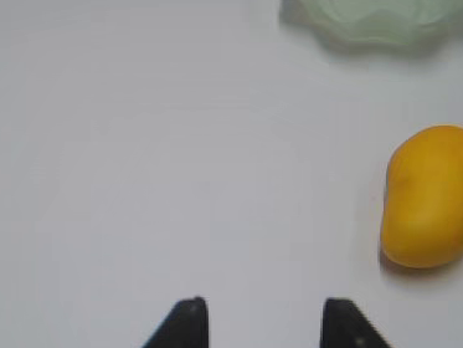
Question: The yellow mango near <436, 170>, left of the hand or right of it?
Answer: right

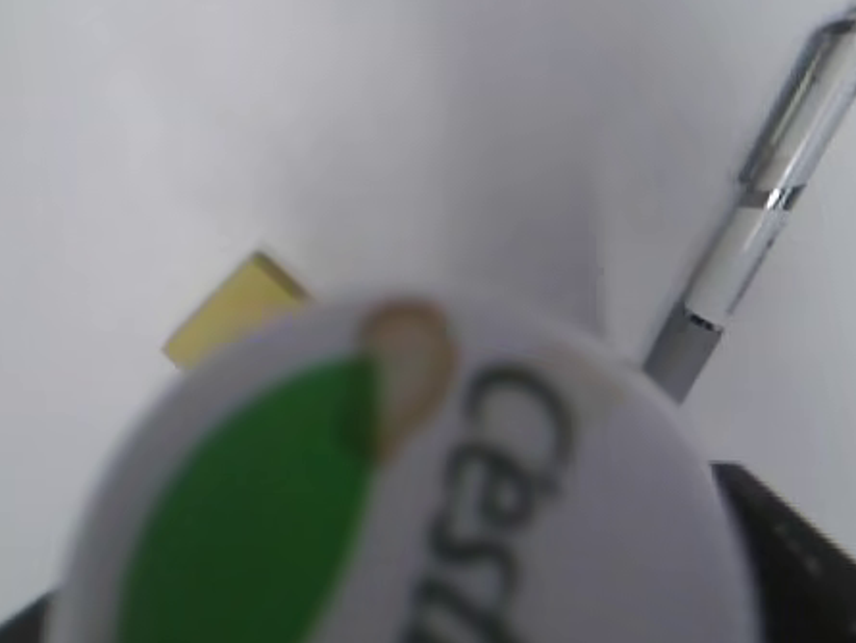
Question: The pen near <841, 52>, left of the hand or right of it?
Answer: right

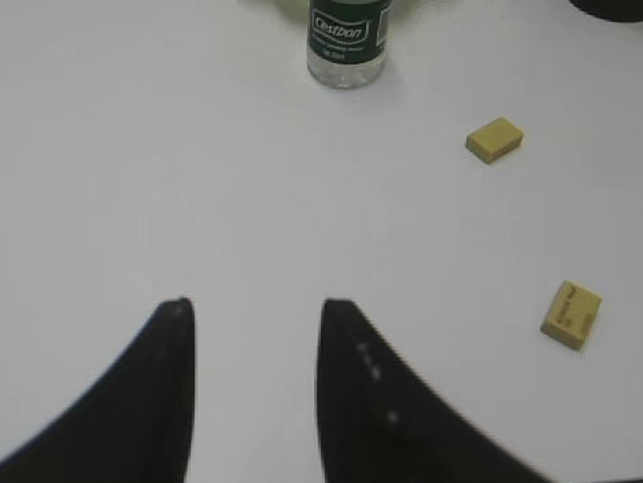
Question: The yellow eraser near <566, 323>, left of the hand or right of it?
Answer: right

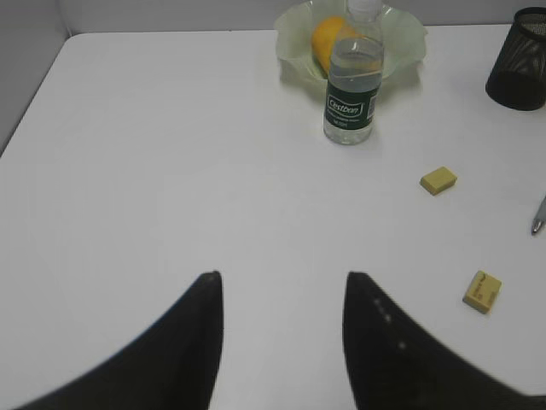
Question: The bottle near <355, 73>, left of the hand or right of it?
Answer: right

